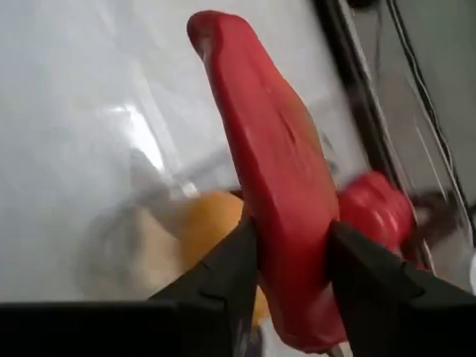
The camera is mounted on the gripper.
The sideways and vertical offset from the gripper's axis to the red chili is 0.7 centimetres to the left and 1.9 centimetres up.
